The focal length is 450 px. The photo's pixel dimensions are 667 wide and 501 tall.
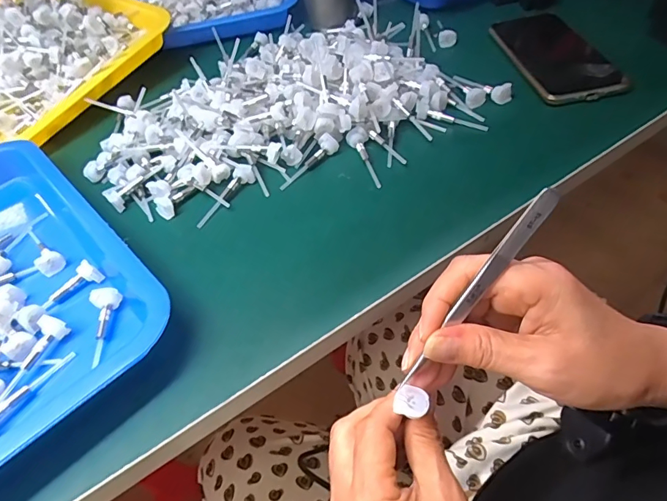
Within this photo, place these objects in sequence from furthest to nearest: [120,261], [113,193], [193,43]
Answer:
[193,43]
[113,193]
[120,261]

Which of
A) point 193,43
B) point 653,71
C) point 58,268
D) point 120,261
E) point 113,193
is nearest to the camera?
point 120,261

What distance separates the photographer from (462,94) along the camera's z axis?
1.418 feet

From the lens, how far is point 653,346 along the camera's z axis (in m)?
0.227

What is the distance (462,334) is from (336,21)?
1.550 feet

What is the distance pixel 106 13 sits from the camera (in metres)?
0.558

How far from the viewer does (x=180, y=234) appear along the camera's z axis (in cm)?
37.0

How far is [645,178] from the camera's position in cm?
116.1

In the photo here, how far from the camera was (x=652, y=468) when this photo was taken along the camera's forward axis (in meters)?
0.290

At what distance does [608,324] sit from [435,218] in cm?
15.5

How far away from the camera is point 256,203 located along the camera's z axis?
38.4cm

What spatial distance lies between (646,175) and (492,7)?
0.859 meters

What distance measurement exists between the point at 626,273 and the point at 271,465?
106.0 centimetres

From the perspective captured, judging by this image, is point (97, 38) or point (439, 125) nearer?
point (439, 125)

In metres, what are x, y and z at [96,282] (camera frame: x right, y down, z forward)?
(-0.176, 0.024, 0.337)

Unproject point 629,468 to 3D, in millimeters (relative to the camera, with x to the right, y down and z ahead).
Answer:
(194, 143, 298)

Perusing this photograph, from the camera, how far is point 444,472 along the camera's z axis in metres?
0.238

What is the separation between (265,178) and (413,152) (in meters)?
0.131

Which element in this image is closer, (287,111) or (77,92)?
(287,111)

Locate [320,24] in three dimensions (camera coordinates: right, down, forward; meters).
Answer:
(-0.017, -0.284, 0.572)

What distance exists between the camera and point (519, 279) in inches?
8.86

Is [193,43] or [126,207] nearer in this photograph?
[126,207]

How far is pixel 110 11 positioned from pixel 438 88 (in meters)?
0.436
